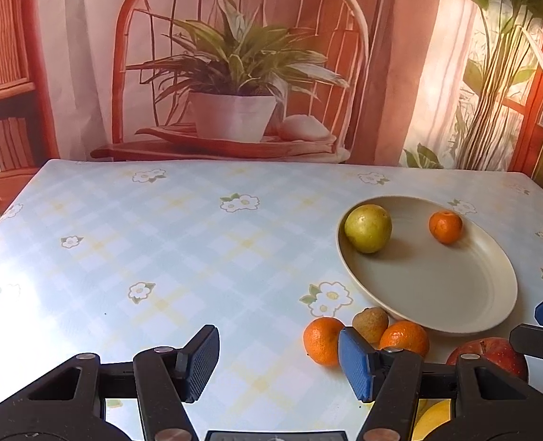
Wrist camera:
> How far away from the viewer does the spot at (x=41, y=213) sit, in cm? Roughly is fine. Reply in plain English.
Looking through the camera, the spot at (x=41, y=213) is about 37 cm away.
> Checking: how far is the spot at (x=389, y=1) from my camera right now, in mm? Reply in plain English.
The range from the camera to the spot at (x=389, y=1) is 466 mm.
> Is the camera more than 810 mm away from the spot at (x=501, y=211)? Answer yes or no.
No
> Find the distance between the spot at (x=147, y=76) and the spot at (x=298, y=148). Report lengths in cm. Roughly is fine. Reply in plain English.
The 3D distance between the spot at (x=147, y=76) and the spot at (x=298, y=148) comes to 28 cm.
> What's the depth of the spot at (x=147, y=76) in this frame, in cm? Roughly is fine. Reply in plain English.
The distance between the lens and the spot at (x=147, y=76) is 51 cm.
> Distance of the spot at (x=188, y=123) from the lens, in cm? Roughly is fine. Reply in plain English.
The depth of the spot at (x=188, y=123) is 57 cm.
